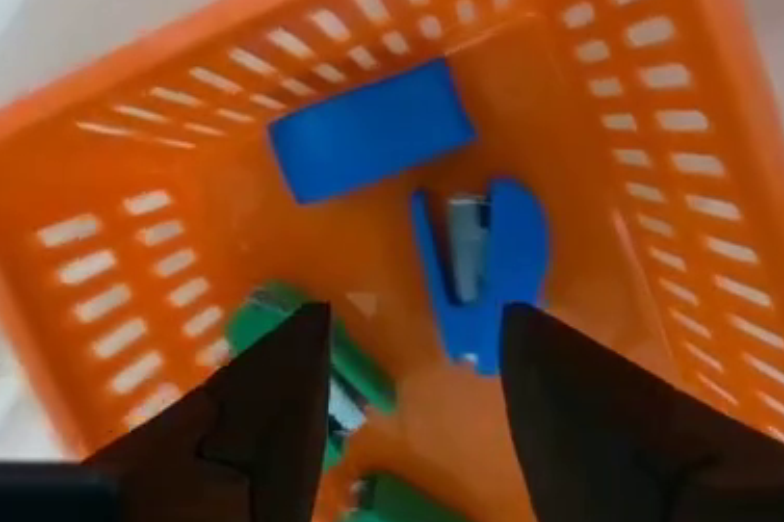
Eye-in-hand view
How much should the claw move across and up or down to aim at the flat blue block (cm)? No need to be exact. Answer: left: 1, up: 3
How much should the claw move across and up or down to aim at the basket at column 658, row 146 (cm)? No need to be exact. Answer: right: 4, up: 3
The distance from the gripper fingertips to the blue staple remover is what (cm)? No need to be exact. Answer: 3
Advance the TCP 3.2 cm along its approach direction: would it remain short of the basket? Answer: No
